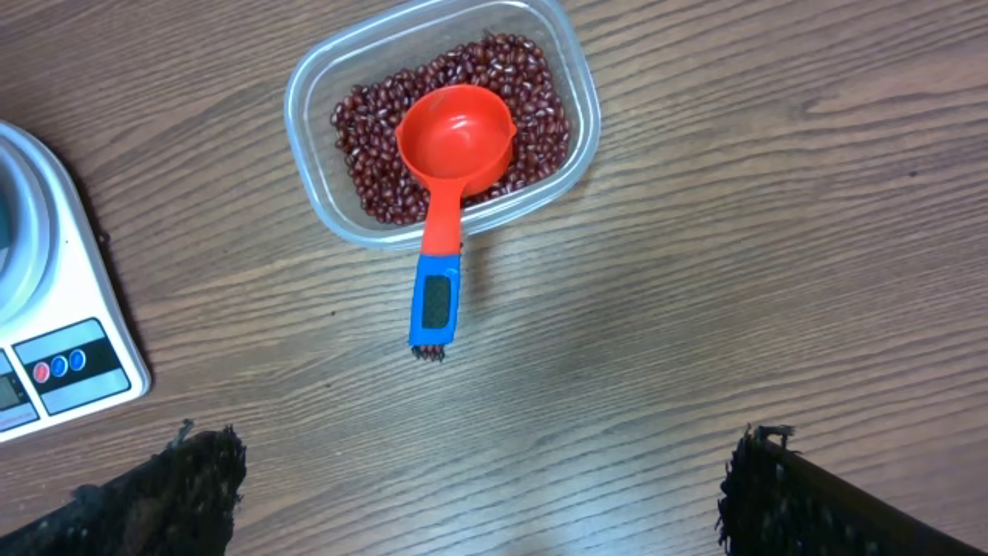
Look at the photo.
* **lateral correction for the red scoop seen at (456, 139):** Left.
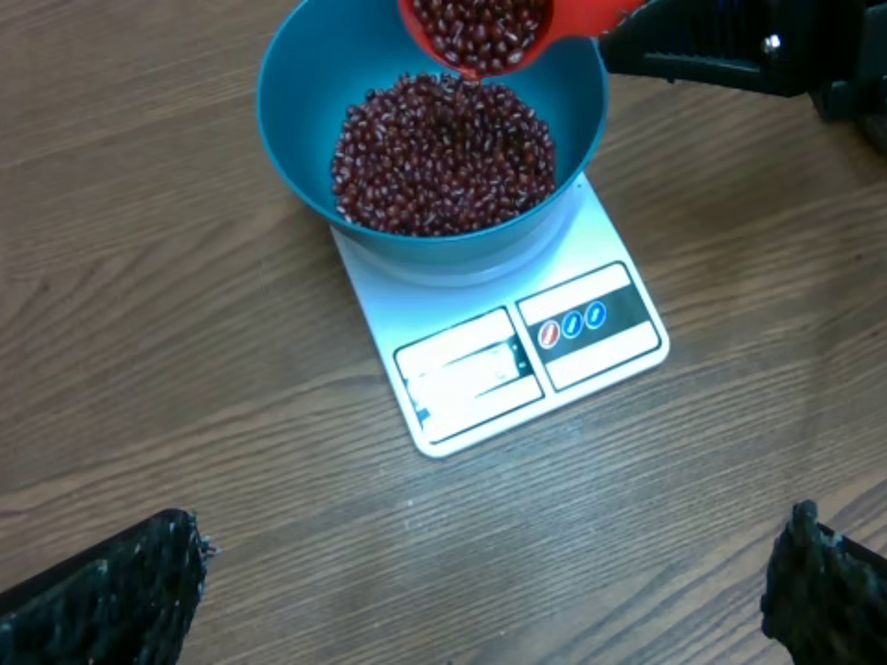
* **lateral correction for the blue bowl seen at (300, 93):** Left.
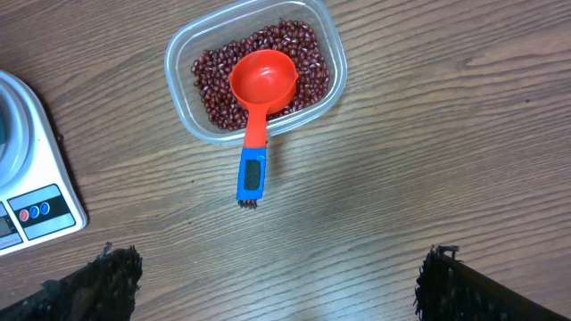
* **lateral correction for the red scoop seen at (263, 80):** Left.
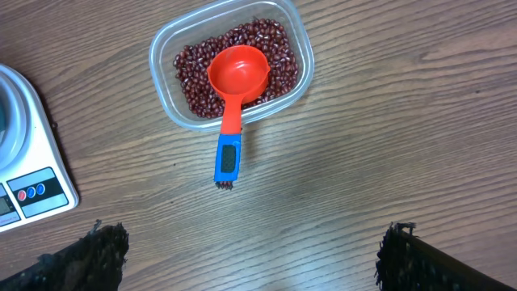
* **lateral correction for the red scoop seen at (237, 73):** Left.
